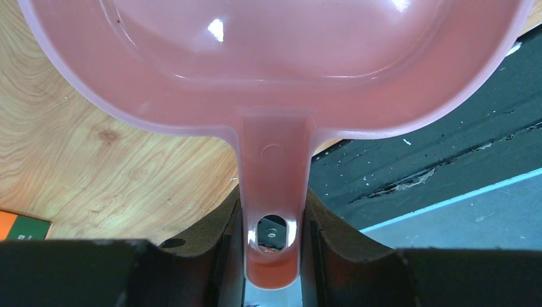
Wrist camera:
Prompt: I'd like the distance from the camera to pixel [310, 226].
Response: 10 cm

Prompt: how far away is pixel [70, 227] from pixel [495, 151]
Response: 41 cm

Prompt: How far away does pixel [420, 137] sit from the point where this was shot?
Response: 18 cm

